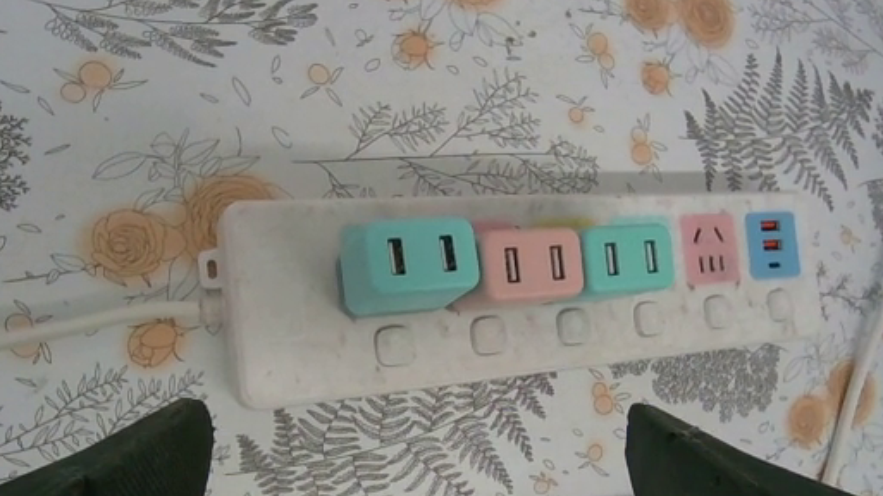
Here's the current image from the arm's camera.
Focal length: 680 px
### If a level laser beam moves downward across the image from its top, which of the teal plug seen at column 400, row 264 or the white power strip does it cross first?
the teal plug

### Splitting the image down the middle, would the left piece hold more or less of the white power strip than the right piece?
more

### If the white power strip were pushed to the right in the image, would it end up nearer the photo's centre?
yes

